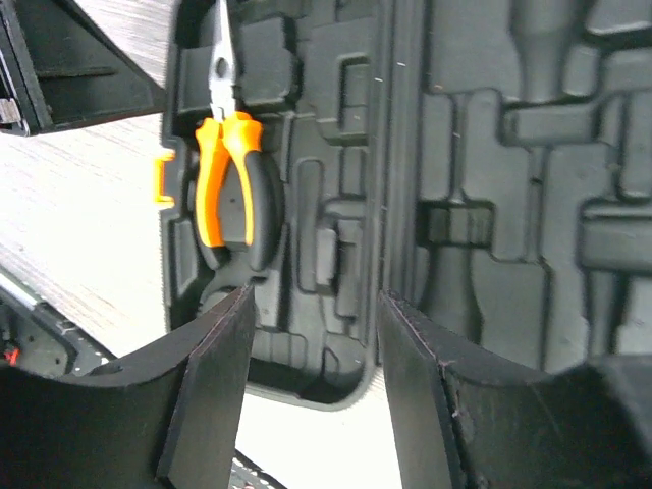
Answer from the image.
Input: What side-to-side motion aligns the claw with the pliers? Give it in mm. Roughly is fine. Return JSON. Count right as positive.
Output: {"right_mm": -52}
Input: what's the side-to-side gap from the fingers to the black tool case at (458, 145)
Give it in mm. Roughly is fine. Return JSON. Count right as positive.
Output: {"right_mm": 69}
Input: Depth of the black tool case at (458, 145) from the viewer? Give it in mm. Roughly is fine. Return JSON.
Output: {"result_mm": 192}
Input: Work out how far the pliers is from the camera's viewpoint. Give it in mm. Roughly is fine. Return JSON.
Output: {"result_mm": 238}
